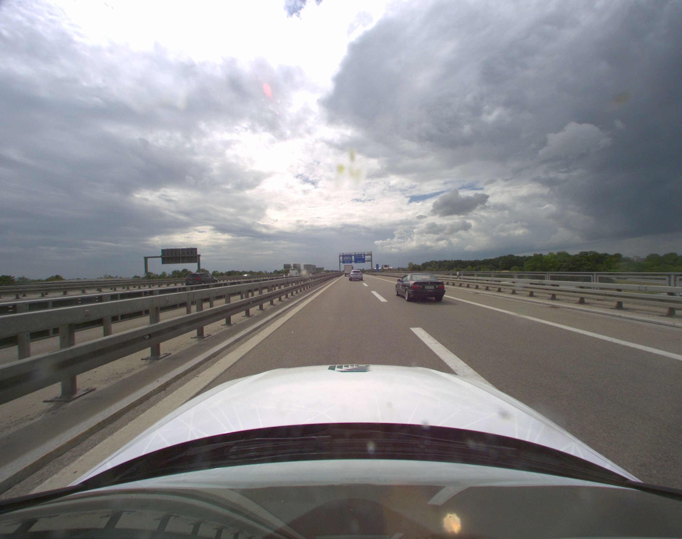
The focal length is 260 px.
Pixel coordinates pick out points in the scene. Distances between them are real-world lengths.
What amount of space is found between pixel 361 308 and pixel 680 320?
28.2ft

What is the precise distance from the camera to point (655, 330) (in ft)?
19.3

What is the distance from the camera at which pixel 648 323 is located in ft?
21.9

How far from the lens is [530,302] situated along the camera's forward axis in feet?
35.8

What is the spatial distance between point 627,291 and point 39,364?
12793mm

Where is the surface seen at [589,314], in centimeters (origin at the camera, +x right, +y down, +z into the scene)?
(770, 143, 807)

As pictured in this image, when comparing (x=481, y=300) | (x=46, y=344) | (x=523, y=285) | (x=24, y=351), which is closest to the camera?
(x=24, y=351)

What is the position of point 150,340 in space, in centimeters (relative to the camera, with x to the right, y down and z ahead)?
(-287, 106, 376)

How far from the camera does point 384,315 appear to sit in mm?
8175

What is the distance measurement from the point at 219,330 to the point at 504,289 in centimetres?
1585

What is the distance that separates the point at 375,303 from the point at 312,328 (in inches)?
195

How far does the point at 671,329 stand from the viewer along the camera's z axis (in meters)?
6.01

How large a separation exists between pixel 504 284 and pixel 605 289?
4.54m

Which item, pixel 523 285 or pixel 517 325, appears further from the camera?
pixel 523 285

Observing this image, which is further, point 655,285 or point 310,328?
point 655,285

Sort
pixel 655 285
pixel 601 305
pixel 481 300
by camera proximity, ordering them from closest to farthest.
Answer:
pixel 655 285, pixel 601 305, pixel 481 300

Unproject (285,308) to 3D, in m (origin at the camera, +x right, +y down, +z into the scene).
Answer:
(-2.32, 1.52, 9.78)

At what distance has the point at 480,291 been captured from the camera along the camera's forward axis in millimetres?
15843

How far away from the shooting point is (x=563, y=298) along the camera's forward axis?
11.0 metres

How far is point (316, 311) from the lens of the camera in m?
9.44

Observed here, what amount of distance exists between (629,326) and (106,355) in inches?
413

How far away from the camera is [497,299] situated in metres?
12.2

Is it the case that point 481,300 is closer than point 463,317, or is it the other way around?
point 463,317
